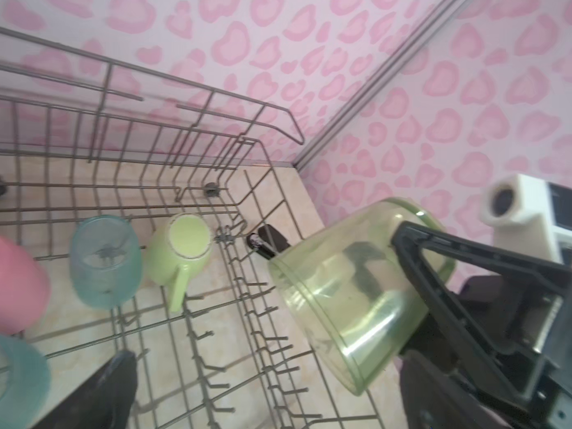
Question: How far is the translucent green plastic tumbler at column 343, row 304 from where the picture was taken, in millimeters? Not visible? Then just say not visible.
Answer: 136

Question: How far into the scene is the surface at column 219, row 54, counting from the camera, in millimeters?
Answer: 457

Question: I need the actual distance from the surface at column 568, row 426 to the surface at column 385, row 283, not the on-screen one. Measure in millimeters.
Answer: 88

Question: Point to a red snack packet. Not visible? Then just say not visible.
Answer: not visible

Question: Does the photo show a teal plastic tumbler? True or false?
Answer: True.

